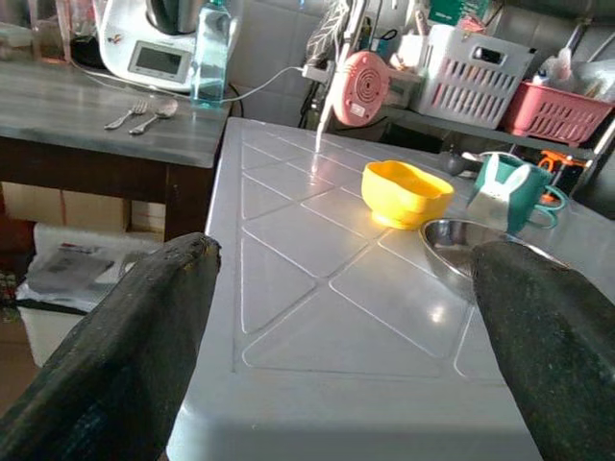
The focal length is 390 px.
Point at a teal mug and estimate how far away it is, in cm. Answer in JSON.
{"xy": [519, 187], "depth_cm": 46.0}
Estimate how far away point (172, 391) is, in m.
0.074
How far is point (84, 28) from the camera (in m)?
1.011
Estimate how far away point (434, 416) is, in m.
0.213
